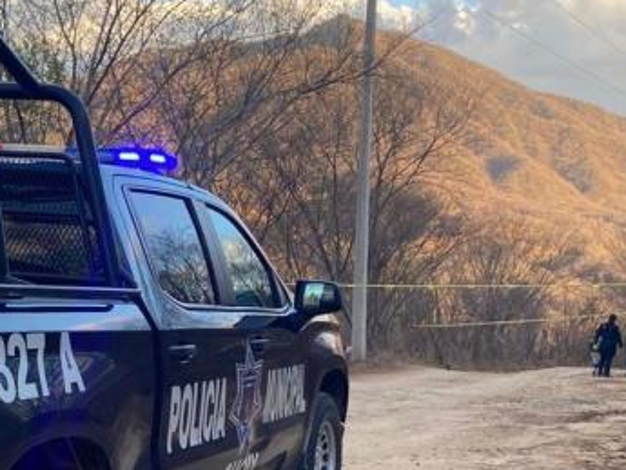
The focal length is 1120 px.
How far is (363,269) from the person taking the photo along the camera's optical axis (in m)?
22.7

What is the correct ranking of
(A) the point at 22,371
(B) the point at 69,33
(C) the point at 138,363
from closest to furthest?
1. (A) the point at 22,371
2. (C) the point at 138,363
3. (B) the point at 69,33

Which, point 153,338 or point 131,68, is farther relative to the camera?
point 131,68

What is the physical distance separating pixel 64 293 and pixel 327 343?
2.93 metres

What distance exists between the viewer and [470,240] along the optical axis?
152 feet

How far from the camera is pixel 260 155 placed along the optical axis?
27.1m

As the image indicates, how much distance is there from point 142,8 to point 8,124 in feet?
8.47

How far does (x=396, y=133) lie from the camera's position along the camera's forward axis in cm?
3600

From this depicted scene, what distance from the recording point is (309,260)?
35.6 m

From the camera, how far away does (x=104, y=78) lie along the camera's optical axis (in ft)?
54.1

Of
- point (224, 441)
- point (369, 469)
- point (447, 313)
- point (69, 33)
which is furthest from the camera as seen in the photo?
point (447, 313)

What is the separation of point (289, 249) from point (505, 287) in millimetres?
10628

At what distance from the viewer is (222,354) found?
4991 millimetres

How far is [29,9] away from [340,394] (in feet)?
32.1

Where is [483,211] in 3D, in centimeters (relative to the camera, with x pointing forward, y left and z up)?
(7532, -1145, 155)

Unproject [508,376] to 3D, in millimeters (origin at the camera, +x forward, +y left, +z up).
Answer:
(23620, -4163, -3012)

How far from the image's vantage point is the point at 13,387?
329 centimetres

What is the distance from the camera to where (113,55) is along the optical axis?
1632 centimetres

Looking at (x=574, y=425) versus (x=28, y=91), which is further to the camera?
(x=574, y=425)

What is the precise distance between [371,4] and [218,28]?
5813mm

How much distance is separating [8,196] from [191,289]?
89cm

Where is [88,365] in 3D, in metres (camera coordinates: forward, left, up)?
(3.75, 0.76, -0.44)

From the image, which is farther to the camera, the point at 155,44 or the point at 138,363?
the point at 155,44
